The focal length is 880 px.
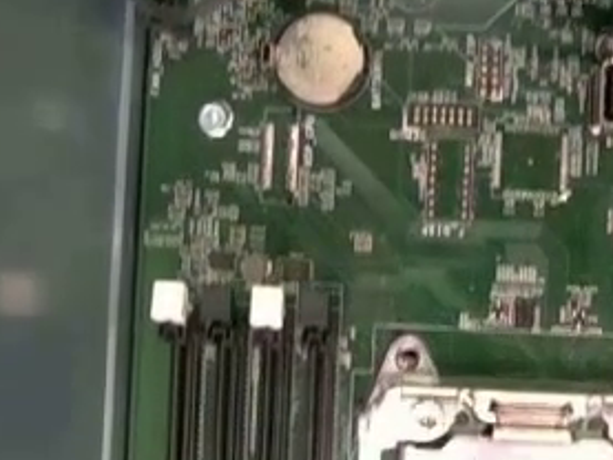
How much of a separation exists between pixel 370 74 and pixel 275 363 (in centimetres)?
6.9

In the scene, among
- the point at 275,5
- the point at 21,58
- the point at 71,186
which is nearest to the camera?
the point at 21,58

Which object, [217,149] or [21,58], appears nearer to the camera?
[21,58]

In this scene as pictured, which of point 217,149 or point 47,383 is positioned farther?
point 217,149

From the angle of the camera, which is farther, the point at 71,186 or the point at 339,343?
the point at 339,343

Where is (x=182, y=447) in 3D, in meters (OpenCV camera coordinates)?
(-0.027, 0.048, 0.206)

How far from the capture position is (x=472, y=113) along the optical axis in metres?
0.196

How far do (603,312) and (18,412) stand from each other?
0.395ft

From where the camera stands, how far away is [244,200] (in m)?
0.205

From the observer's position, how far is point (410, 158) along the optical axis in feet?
0.652

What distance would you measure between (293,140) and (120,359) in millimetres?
62

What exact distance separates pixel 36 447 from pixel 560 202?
11.7cm

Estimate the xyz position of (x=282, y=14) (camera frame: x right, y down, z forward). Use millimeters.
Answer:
(-5, -49, 202)

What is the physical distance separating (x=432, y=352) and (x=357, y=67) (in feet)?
0.218

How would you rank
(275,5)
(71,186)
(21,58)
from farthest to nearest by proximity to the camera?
1. (275,5)
2. (71,186)
3. (21,58)

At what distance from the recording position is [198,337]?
20.2 centimetres

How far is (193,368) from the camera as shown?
204 mm

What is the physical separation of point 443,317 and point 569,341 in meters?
0.029

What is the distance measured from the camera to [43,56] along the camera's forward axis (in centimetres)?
16.4

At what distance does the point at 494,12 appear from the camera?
195 mm

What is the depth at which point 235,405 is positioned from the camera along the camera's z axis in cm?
20.4

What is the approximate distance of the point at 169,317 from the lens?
0.190m

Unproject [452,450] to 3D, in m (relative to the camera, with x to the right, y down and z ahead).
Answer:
(0.032, 0.048, 0.193)
